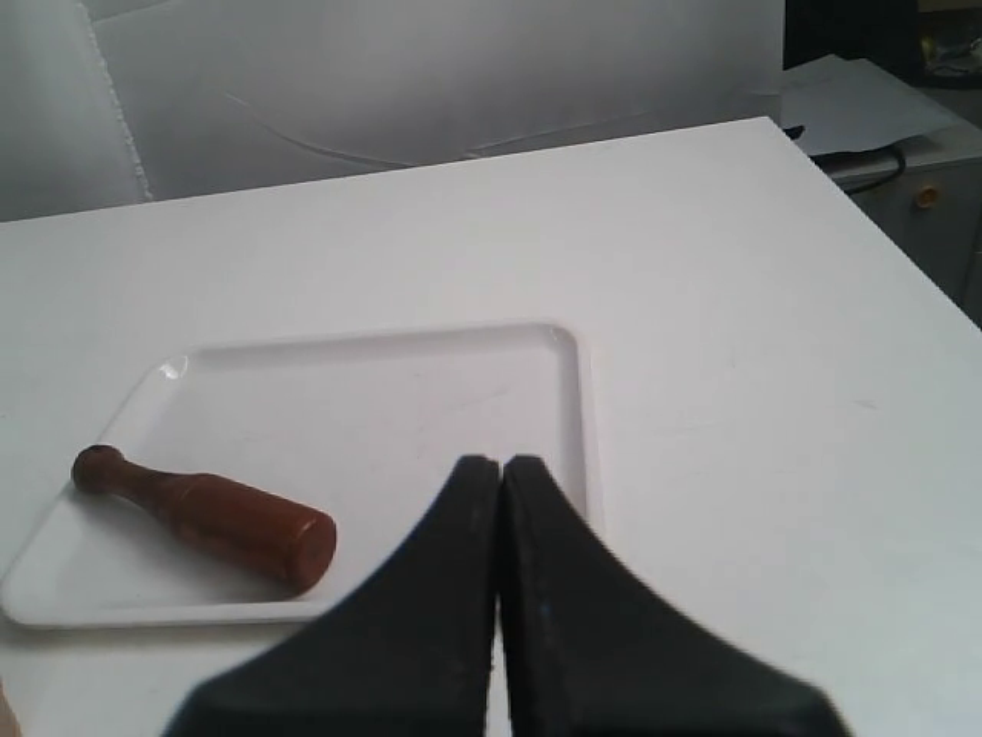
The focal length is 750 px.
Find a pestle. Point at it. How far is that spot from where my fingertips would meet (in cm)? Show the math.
Where the fingertips would meet: pixel (499, 549), depth: about 12.0 cm
Pestle: pixel (207, 515), depth: about 31.0 cm
Forward = object depth - fingertip depth = 31.0 - 12.0 = 19.0 cm
Right of the fingertips: about -11.6 cm
Down from the fingertips: about 3.9 cm
Distance = sqrt(forward^2 + right^2 + down^2) = sqrt(19.0^2 + (-11.6)^2 + 3.9^2) = 22.6 cm
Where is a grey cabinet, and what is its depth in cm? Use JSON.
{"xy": [935, 198], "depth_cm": 70.8}
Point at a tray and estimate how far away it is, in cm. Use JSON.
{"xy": [382, 399], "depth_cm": 40.8}
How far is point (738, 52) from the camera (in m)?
0.718
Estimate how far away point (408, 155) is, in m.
0.777
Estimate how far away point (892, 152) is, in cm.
71.0
